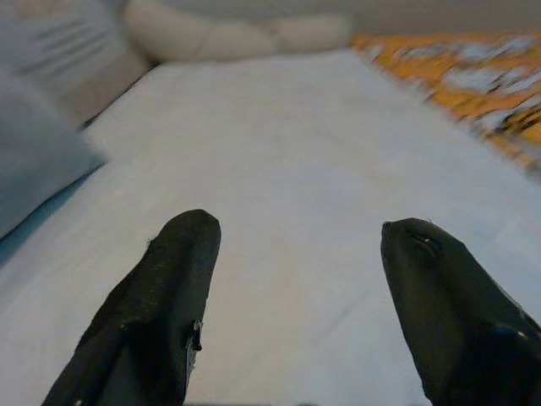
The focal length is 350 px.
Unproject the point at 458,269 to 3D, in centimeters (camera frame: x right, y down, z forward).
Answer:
(3.8, 1.3, 7.0)

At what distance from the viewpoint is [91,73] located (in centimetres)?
78.5

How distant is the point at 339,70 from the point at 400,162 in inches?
20.08

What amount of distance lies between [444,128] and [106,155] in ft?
1.942

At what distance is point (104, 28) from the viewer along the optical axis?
2.907 feet

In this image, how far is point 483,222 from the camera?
39.5cm

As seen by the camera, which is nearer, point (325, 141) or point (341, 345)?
point (341, 345)

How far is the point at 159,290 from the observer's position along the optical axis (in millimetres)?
64

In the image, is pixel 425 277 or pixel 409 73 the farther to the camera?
pixel 409 73

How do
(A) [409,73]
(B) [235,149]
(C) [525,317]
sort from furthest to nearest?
(A) [409,73]
(B) [235,149]
(C) [525,317]

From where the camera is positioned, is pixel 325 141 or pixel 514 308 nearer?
pixel 514 308

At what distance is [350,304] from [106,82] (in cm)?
80.5

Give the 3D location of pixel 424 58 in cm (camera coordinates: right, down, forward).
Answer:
(41.4, -39.8, 94.1)

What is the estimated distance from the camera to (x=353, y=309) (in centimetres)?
31.0

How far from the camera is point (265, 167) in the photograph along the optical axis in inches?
20.83

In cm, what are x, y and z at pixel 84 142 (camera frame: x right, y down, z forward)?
(-29.0, -9.3, 51.9)

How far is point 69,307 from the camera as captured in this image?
1.075ft

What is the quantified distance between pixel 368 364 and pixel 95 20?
3.223ft

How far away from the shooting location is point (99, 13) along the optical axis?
885 millimetres

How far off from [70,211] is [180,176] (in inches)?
6.10

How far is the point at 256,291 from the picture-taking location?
0.332 m

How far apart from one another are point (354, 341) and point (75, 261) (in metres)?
0.306

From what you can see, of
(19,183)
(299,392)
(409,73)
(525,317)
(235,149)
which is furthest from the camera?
(409,73)
